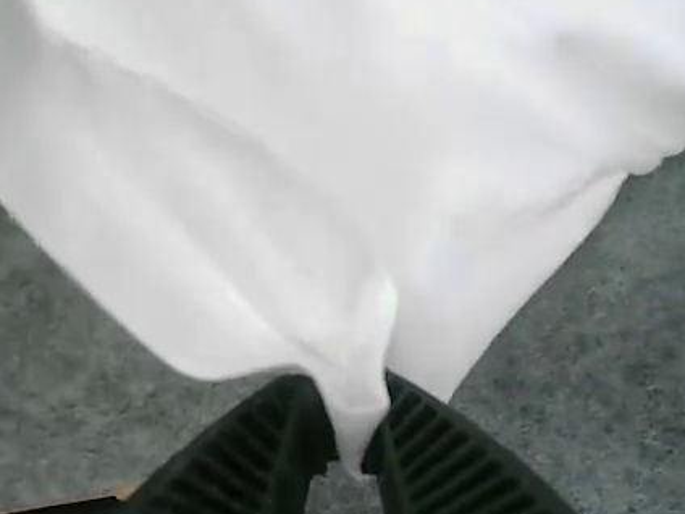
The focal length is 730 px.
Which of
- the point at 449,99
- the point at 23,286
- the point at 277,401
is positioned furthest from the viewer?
the point at 23,286

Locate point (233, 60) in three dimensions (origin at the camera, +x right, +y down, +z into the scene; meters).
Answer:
(-0.020, -0.037, 0.140)

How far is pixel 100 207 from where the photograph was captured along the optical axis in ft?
0.480

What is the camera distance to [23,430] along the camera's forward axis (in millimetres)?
175

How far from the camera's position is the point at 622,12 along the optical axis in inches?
5.22

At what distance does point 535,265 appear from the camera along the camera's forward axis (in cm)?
15.1

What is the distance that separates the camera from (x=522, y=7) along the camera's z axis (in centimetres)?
13.5

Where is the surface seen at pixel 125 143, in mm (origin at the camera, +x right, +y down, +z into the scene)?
(-41, -22, 144)

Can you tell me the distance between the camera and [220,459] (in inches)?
4.05

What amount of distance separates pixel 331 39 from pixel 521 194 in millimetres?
47

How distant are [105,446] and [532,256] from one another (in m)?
0.109

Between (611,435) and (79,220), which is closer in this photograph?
(79,220)

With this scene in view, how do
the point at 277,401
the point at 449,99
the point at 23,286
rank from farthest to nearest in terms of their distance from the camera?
1. the point at 23,286
2. the point at 449,99
3. the point at 277,401

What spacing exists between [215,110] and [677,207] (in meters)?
0.097

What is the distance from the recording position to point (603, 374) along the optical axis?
0.167 meters

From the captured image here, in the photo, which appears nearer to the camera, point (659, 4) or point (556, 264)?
point (659, 4)

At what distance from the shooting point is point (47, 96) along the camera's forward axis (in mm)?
143

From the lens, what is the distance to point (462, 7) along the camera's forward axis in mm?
136

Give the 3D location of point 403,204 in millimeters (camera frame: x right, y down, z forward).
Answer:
(12, -10, 144)

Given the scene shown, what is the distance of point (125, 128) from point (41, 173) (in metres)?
0.019

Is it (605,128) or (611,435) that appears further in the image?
(611,435)

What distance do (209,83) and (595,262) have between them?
8.9cm

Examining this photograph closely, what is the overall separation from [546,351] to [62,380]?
0.364ft
